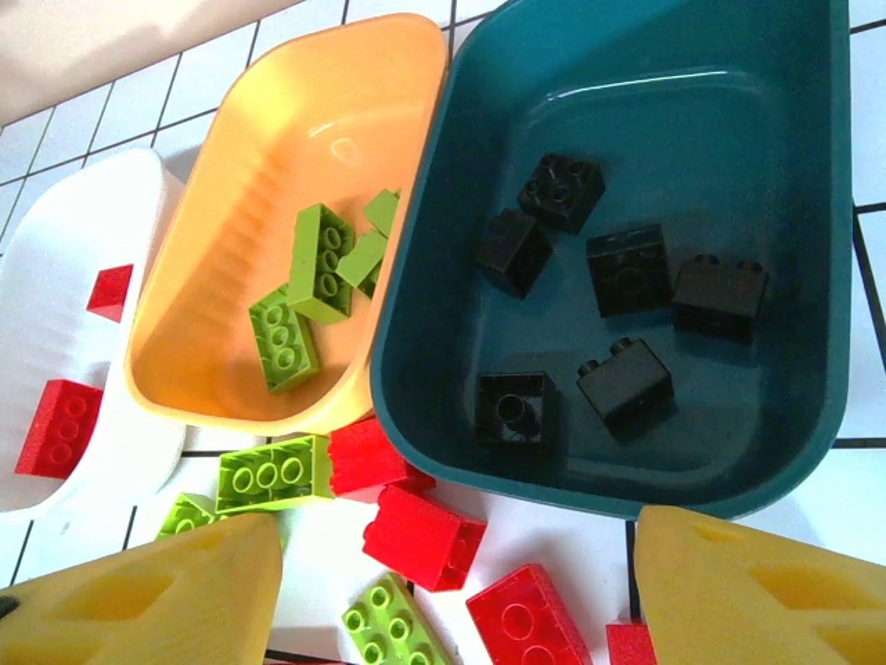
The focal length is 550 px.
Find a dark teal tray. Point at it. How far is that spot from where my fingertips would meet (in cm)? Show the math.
Where the fingertips would meet: at (454, 540), depth ≈ 9.3 cm
Dark teal tray: at (692, 125), depth ≈ 27.6 cm
Ahead = object depth - fingertip depth = 27.6 - 9.3 = 18.3 cm
Right of the fingertips ≈ 12.5 cm
Down from the fingertips ≈ -14.3 cm
Total distance = √(ahead² + right² + down²) = √(18.3² + 12.5² + (-14.3)²) = 26.4 cm
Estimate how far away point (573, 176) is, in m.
0.269
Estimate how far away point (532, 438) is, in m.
0.242
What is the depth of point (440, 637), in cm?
23.9
